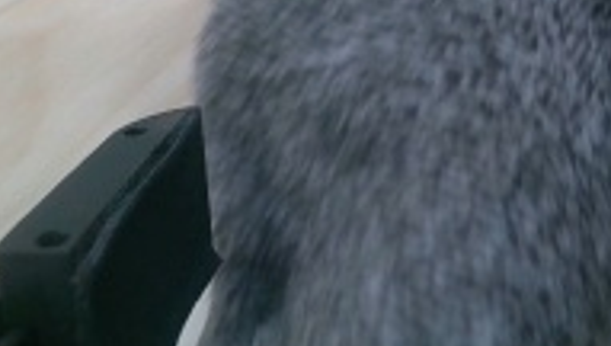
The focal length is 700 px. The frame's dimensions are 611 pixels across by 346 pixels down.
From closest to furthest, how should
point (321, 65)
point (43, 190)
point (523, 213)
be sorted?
1. point (523, 213)
2. point (321, 65)
3. point (43, 190)

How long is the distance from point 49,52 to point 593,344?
0.12 m

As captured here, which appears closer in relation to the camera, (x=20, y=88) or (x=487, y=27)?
(x=487, y=27)

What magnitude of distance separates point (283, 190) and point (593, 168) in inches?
1.59

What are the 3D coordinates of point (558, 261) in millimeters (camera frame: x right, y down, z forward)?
(30, 10, 79)

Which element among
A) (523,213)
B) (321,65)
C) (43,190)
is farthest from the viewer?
(43,190)

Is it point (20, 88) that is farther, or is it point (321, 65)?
point (20, 88)

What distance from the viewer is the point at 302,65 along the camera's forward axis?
105 mm

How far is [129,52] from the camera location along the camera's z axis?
15.1cm

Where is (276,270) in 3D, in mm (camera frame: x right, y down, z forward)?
(-3, 13, 94)

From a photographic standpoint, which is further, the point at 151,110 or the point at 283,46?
the point at 151,110

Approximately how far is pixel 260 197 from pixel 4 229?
6.4 centimetres

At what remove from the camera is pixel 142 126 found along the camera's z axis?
0.309 ft

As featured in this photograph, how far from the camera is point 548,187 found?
3.22 inches

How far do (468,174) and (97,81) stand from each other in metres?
0.09

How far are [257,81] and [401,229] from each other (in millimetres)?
28

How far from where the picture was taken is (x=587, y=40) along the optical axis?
9.2 centimetres

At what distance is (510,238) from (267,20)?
43 mm

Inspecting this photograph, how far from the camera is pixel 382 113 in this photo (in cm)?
9.4

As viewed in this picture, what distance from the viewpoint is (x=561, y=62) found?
88mm

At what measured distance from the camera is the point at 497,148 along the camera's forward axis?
0.08 m

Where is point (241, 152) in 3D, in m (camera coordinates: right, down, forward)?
(-0.009, -0.003, 0.100)

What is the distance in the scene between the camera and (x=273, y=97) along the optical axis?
3.71 inches
